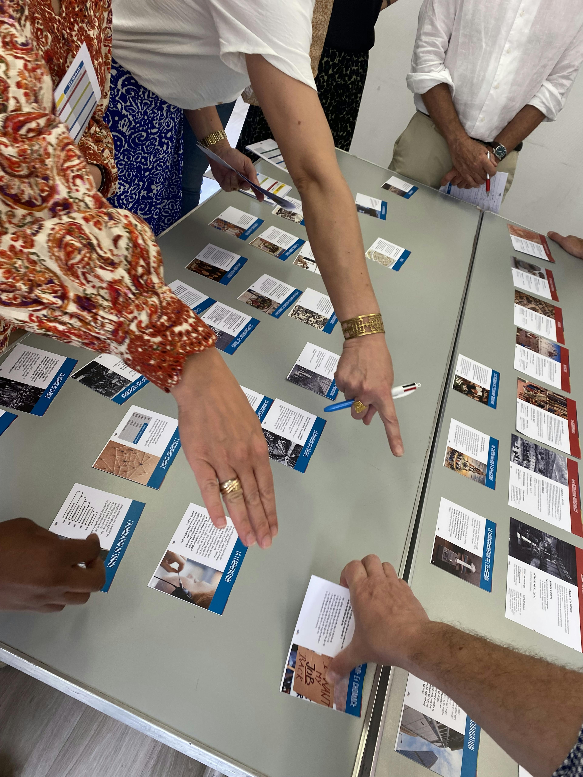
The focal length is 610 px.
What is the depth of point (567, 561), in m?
0.83
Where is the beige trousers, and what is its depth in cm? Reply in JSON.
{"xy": [432, 154], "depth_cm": 160.5}
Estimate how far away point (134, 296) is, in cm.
54.8
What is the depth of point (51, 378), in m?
0.84
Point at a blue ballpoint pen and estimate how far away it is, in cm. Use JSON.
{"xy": [395, 396], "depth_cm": 89.7}
